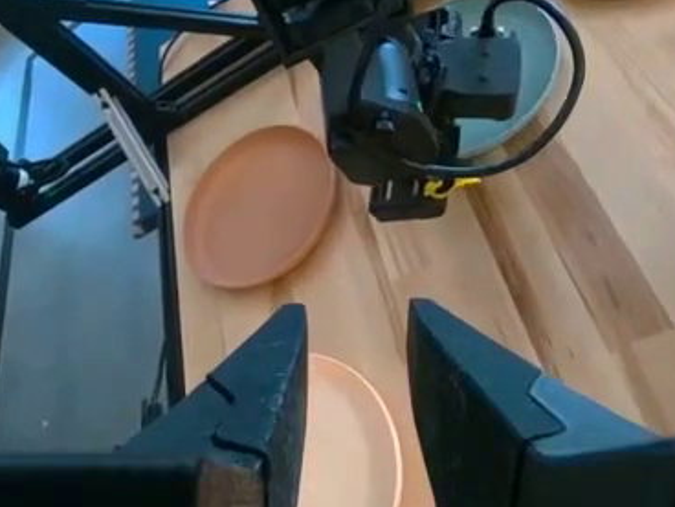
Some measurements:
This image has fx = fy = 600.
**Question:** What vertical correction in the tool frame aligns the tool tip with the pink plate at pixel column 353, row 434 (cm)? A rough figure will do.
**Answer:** 26 down

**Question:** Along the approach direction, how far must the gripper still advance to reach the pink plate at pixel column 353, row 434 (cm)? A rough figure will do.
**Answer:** 29

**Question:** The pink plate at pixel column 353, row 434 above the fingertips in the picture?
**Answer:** no

